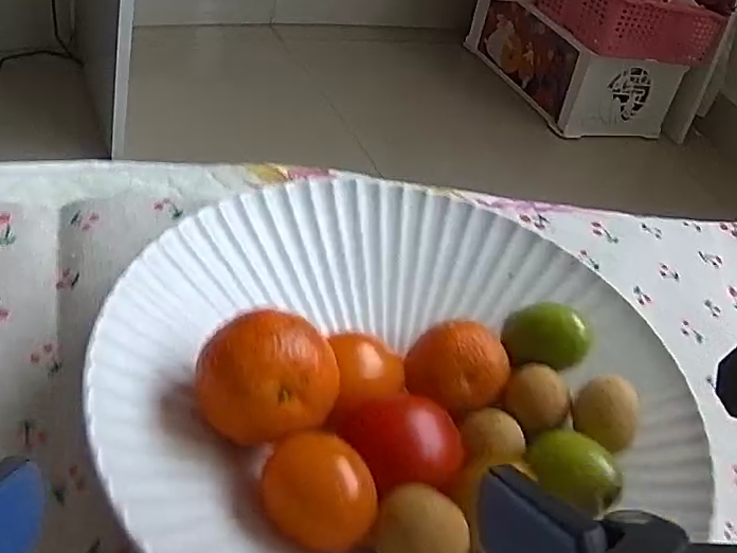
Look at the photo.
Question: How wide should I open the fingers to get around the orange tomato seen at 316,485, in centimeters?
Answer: Approx. 3.5 centimeters.

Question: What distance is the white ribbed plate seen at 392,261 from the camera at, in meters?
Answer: Approx. 0.305 meters.

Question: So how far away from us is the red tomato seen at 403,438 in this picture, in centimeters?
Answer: Approx. 23.0 centimeters.

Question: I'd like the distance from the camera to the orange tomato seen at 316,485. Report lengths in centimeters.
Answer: Approx. 20.9 centimeters.

